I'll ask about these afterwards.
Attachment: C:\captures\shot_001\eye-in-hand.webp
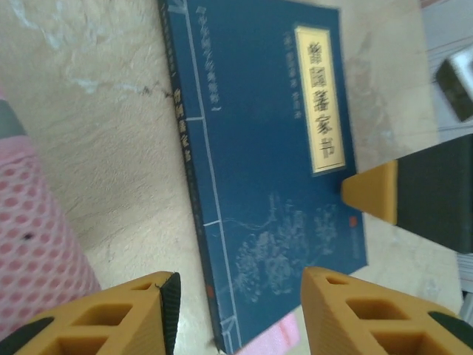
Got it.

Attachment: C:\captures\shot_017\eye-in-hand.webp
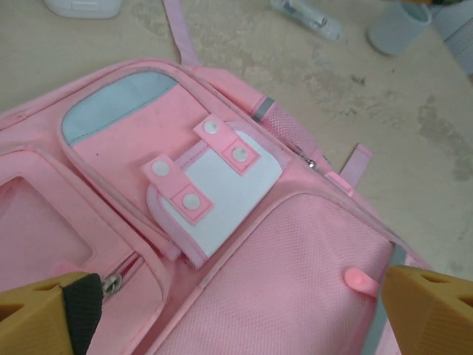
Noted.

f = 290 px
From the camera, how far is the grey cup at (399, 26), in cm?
48.2 cm
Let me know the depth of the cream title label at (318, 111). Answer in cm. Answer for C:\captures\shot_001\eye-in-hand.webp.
18.6 cm
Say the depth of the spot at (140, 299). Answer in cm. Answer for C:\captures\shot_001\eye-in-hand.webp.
7.2 cm
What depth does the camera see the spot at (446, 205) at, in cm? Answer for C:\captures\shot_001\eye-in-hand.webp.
14.4 cm
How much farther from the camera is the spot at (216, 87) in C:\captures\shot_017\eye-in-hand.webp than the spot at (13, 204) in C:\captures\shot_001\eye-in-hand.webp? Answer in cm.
24.2 cm
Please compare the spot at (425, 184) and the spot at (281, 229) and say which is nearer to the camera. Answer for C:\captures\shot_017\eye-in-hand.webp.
The spot at (281, 229)
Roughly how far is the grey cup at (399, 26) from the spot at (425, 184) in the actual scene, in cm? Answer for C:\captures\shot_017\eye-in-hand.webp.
27.1 cm
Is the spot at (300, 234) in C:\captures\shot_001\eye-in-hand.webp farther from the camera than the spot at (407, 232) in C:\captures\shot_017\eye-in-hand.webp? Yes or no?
No
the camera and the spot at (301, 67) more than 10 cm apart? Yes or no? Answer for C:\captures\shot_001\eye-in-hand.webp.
Yes
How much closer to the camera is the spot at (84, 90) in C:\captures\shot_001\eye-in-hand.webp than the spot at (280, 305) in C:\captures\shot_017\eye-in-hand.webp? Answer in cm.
7.9 cm
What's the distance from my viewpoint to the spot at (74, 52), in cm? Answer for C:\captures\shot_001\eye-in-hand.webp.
11.0 cm
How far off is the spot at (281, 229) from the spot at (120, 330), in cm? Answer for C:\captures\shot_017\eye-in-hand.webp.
12.2 cm
